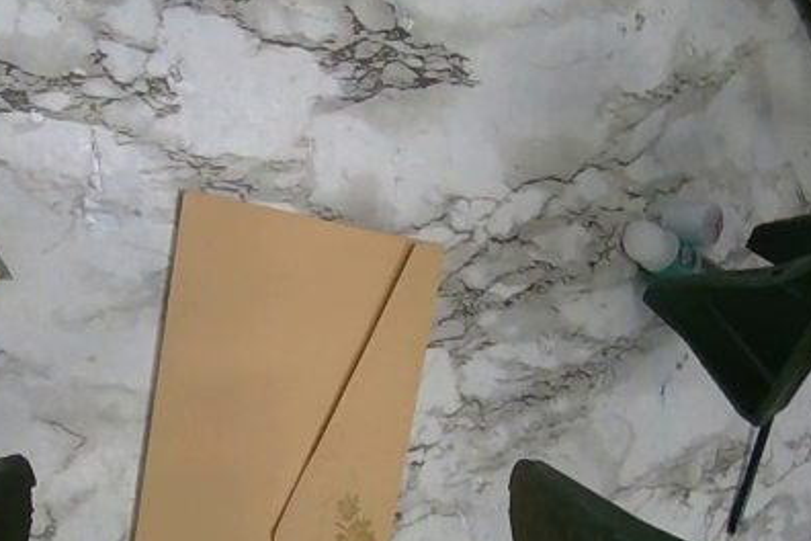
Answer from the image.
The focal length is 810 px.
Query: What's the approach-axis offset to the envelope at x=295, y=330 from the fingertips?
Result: approximately 109 millimeters
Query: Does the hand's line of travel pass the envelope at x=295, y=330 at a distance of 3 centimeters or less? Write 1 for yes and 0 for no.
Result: 0
